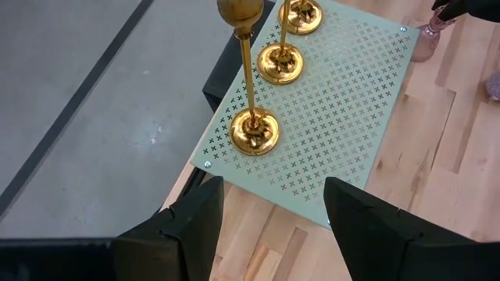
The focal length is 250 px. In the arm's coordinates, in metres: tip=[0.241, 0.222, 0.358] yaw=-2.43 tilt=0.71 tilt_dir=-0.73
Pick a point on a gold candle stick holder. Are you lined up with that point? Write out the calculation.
Gold candle stick holder: pixel (254, 128)
Where the gripper would land if it went straight down: (280, 224)
Error right in the picture: about -0.028 m
Error up in the picture: about 0.111 m
Picture right, in the arm's axes = (cos(yaw), sin(yaw)) = (cos(-2.43), sin(-2.43)) = (-0.757, -0.653)
Picture up, in the arm's axes = (-sin(yaw), cos(yaw)) = (0.653, -0.757)
Move = error right * picture right + error up * picture up = -0.028 * (-0.757, -0.653) + 0.111 * (0.653, -0.757) = (0.094, -0.066) m
Goal = tip + move = (0.241, 0.222) + (0.094, -0.066) = (0.335, 0.156) m
Length of the move = sqrt(0.094^2 + (-0.066)^2) = 0.115 m
Lined up (within 0.02 m)? 0.115 >= 0.02, so no
